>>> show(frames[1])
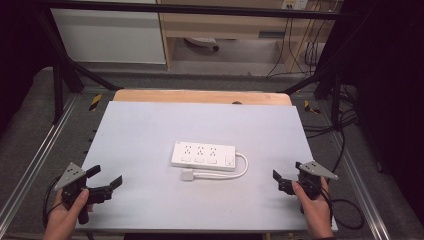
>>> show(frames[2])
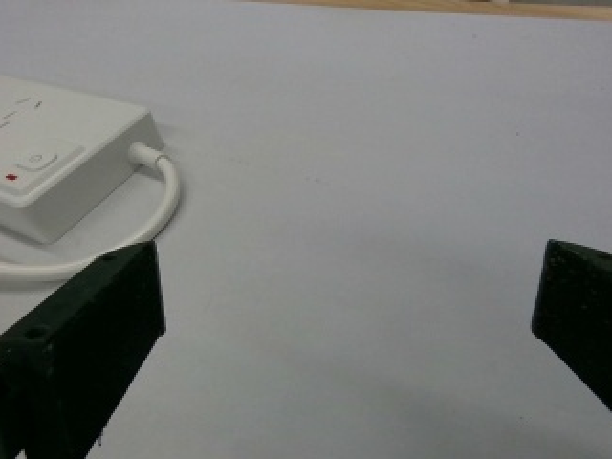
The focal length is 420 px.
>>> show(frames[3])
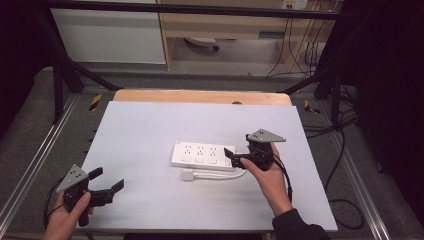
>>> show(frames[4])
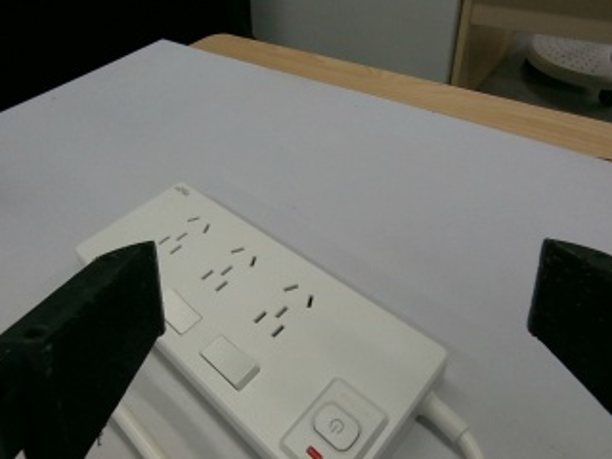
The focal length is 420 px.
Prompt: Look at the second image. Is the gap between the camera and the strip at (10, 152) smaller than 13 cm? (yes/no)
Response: no

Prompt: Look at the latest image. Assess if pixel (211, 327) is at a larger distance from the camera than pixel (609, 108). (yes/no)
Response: no

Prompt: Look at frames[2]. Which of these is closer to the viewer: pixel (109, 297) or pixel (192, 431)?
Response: pixel (109, 297)

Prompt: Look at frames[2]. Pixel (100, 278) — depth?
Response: 7.7 cm

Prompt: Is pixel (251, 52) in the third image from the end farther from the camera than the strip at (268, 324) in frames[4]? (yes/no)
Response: yes

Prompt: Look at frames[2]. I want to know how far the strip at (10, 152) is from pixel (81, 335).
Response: 18.9 cm

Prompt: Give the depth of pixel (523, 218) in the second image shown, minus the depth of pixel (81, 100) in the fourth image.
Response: -27.6 cm

